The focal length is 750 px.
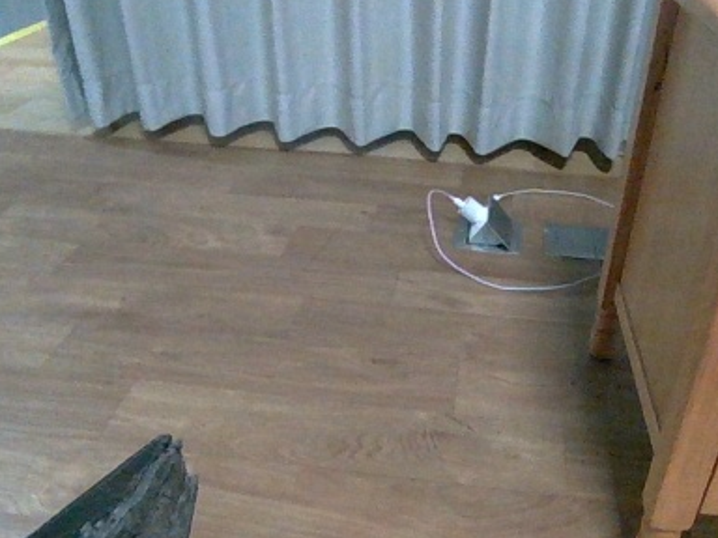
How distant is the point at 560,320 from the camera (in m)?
1.089

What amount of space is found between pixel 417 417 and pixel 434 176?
0.738 m

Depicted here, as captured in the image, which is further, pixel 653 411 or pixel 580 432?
pixel 580 432

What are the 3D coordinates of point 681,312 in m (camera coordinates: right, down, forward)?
(0.271, 0.037, 0.606)

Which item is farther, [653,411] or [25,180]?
[25,180]

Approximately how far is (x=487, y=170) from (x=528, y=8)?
0.327 m

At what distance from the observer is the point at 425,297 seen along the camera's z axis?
1.143 metres

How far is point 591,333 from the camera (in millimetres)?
1007

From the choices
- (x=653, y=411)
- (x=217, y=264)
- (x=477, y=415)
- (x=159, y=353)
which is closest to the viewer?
(x=653, y=411)

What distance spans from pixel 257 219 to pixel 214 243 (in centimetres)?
11.3

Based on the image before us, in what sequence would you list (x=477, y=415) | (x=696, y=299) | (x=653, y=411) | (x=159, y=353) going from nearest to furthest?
(x=696, y=299) → (x=653, y=411) → (x=477, y=415) → (x=159, y=353)

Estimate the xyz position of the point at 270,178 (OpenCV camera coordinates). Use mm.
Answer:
(-175, -180, 1530)

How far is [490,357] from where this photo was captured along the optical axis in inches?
39.98

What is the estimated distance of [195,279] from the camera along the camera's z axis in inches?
47.05

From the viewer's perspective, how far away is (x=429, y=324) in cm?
108.3

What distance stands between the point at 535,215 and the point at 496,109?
1.000ft

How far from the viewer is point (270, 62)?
1.585 m

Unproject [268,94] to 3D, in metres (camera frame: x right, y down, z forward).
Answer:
(-0.189, -0.369, 1.629)

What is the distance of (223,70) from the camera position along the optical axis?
160.8cm

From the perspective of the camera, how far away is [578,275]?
1.201 m

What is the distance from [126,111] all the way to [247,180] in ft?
1.285

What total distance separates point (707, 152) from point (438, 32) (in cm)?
101.9

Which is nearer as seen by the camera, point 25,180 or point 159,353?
point 159,353
